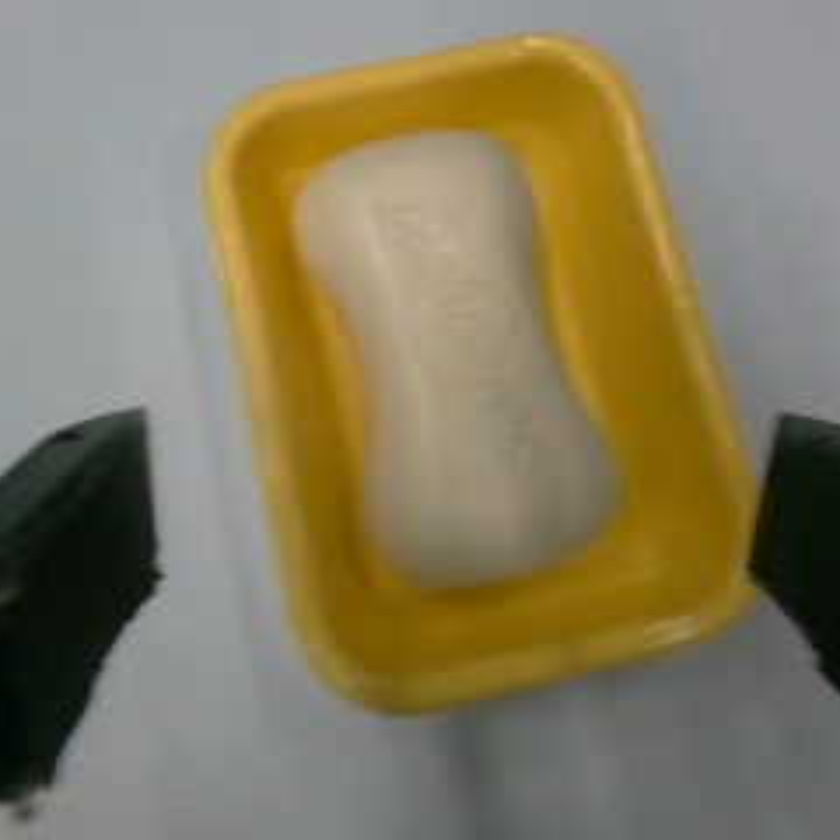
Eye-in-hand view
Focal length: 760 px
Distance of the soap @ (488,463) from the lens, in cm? approx. 14.1 cm
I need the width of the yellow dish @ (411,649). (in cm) approx. 9.2 cm
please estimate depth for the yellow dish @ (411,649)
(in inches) approx. 5.9 in
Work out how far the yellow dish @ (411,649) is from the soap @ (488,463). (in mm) approx. 41 mm
